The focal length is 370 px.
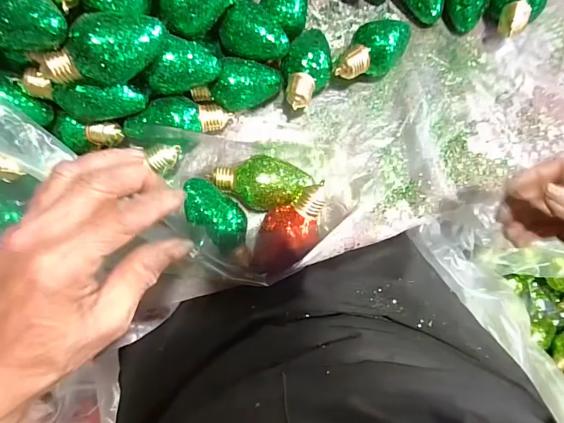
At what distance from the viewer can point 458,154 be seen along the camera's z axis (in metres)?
0.39

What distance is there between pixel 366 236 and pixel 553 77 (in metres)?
0.28

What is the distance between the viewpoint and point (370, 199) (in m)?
0.38

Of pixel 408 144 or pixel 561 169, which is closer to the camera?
pixel 561 169

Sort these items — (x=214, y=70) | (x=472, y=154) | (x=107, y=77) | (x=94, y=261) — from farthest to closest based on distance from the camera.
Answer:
(x=472, y=154), (x=214, y=70), (x=107, y=77), (x=94, y=261)

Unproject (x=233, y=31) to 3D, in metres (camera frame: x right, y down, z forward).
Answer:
(-0.046, -0.171, 0.354)

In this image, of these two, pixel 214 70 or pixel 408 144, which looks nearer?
pixel 214 70

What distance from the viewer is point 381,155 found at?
388 mm

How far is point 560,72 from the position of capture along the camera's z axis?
0.40 metres

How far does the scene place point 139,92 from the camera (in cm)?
34.2

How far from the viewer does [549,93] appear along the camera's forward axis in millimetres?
397

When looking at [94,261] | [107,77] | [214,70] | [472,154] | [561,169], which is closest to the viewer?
[94,261]

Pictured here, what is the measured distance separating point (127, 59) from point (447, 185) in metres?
0.32

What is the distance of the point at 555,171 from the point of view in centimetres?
26.6

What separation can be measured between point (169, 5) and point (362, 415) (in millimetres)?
346

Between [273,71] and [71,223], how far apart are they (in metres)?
0.27

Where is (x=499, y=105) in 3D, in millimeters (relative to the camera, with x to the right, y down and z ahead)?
(236, -115, 397)

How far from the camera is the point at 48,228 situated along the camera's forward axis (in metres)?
0.17

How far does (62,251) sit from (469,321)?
0.35 metres

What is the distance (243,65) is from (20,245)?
271mm

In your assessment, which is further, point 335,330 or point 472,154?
point 472,154

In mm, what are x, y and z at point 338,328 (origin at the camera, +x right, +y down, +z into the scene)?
(43, 88, 281)

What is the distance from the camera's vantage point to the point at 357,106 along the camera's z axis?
15.87 inches
